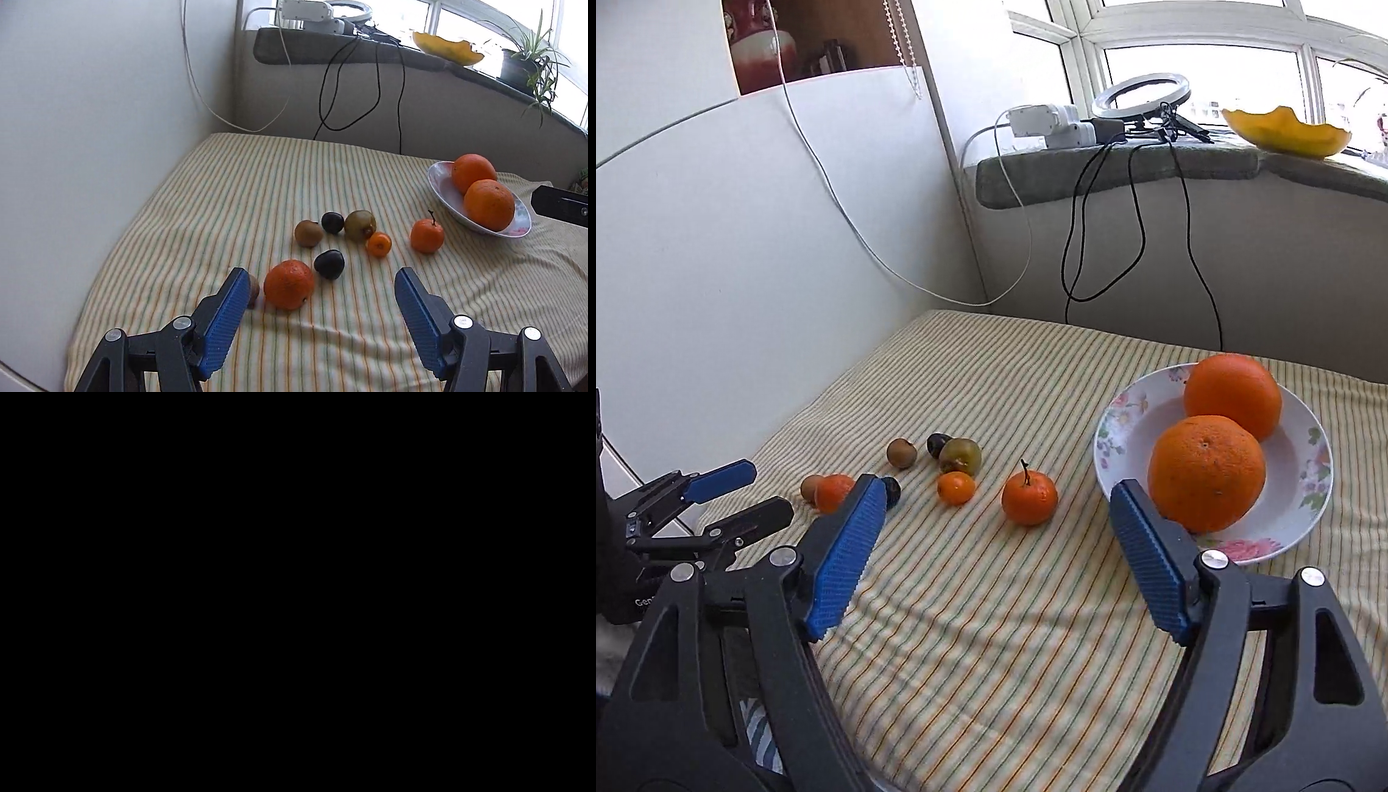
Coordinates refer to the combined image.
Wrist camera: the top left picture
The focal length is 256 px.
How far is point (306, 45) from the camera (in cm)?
46.1
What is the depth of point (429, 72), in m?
0.481
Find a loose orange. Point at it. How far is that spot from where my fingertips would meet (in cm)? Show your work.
Where the fingertips would meet: pixel (322, 271), depth ~ 13.1 cm
Loose orange: pixel (288, 288), depth ~ 17.5 cm
Ahead = object depth - fingertip depth = 17.5 - 13.1 = 4.4 cm
Right of the fingertips ~ -2.4 cm
Down from the fingertips ~ 2.6 cm
Straight-line distance = sqrt(ahead**2 + right**2 + down**2) = sqrt(4.4**2 + (-2.4)**2 + 2.6**2) = 5.6 cm
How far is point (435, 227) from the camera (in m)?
0.246
